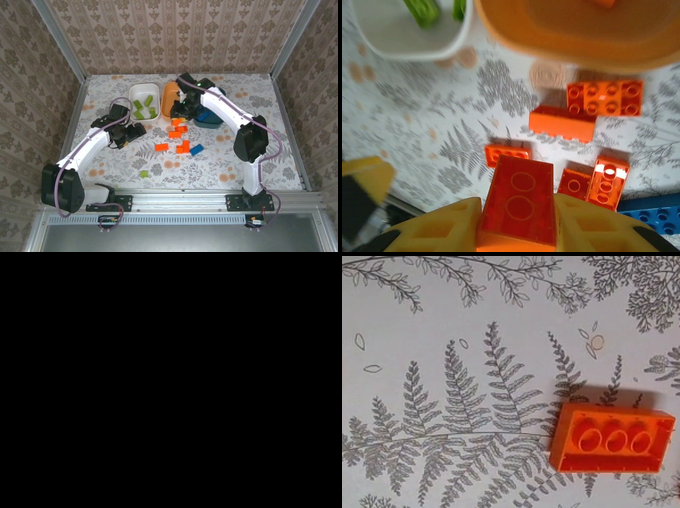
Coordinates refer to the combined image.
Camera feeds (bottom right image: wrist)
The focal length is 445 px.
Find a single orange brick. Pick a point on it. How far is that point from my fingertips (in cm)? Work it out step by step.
Where the fingertips would meet: pixel (485, 502), depth ~ 9.4 cm
Single orange brick: pixel (612, 436), depth ~ 22.1 cm
Ahead = object depth - fingertip depth = 22.1 - 9.4 = 12.7 cm
Right of the fingertips ~ 6.6 cm
Down from the fingertips ~ 1.4 cm
Straight-line distance = sqrt(ahead**2 + right**2 + down**2) = sqrt(12.7**2 + 6.6**2 + 1.4**2) = 14.4 cm
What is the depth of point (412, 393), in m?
0.19
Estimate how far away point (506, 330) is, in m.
0.20
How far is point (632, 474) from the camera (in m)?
0.24
